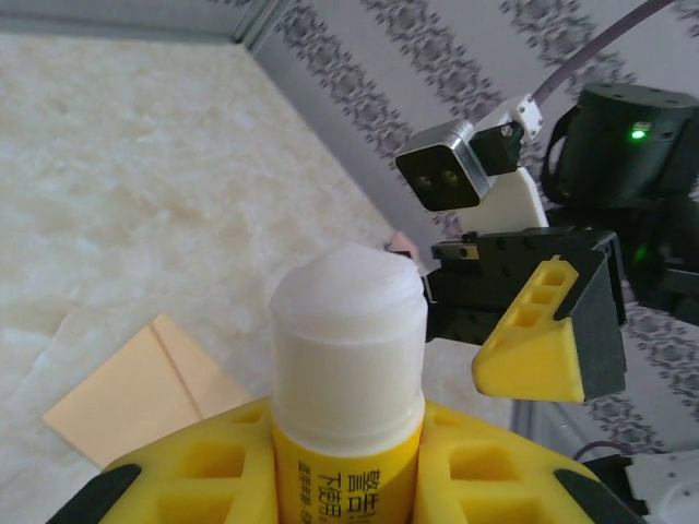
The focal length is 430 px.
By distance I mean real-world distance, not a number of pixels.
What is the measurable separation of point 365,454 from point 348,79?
71.9cm

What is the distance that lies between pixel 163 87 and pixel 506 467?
53.9 centimetres

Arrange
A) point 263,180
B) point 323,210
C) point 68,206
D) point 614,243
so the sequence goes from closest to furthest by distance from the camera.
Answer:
1. point 614,243
2. point 68,206
3. point 263,180
4. point 323,210

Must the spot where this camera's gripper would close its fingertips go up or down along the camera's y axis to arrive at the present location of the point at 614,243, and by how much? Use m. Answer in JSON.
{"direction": "up", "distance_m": 0.044}

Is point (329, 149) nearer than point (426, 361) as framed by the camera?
No

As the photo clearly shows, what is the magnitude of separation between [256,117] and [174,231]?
0.269 meters

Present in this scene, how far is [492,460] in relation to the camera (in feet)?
0.236

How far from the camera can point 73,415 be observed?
0.265 metres

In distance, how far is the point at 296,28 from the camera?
2.300 ft

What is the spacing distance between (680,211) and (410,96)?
495mm

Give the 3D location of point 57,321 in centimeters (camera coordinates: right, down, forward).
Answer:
(-19.2, 3.8, 28.7)

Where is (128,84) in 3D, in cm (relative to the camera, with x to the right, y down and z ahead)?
(-23.0, -19.4, 45.7)

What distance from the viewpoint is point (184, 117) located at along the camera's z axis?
490mm

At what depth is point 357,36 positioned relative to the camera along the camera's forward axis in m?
0.668

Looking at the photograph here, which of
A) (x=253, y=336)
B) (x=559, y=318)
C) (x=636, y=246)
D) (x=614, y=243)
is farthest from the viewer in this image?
(x=253, y=336)

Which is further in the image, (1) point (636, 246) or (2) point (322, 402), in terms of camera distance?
(1) point (636, 246)

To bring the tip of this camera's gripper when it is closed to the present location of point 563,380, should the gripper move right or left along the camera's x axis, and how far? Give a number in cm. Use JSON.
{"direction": "right", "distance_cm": 8.0}

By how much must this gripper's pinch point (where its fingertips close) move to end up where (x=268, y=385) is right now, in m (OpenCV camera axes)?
(-0.065, 0.071, 0.281)

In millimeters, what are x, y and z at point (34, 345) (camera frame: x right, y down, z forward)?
(-196, 51, 271)

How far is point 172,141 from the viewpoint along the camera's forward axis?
0.457 metres

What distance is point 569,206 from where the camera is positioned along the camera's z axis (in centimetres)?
26.8

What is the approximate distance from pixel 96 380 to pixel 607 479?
19.00 inches

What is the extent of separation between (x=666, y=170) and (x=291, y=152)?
46.5 centimetres

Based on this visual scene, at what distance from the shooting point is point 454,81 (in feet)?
2.096

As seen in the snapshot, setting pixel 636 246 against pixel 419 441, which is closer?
pixel 419 441

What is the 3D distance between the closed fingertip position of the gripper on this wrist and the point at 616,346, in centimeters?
13.7

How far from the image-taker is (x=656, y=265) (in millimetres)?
256
